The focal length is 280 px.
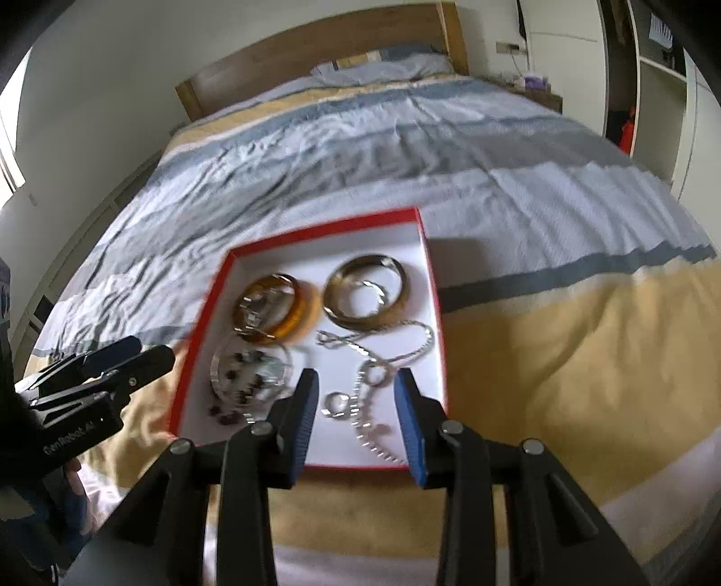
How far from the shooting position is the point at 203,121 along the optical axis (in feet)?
3.831

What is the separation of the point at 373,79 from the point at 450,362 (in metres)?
1.435

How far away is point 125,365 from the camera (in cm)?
11.4

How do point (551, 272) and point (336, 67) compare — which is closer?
point (551, 272)

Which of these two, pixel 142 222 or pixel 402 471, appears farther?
pixel 142 222

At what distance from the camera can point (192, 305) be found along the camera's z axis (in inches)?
11.40

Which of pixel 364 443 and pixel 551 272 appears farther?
pixel 551 272

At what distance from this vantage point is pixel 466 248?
0.237 m

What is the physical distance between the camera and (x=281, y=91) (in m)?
1.089

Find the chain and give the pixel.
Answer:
(423, 338)

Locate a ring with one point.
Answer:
(335, 400)

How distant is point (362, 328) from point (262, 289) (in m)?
0.116

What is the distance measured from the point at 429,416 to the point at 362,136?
0.555 metres

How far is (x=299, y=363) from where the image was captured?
214 millimetres

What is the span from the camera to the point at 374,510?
12.8 cm

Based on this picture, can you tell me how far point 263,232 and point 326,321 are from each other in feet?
0.610

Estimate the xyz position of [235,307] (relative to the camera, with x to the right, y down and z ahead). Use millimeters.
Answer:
(-121, 4, 259)

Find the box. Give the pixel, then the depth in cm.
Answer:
(325, 232), 26.1 cm

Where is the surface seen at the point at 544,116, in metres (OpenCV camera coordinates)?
(0.433, -0.431, 0.415)

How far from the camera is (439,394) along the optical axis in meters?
0.170
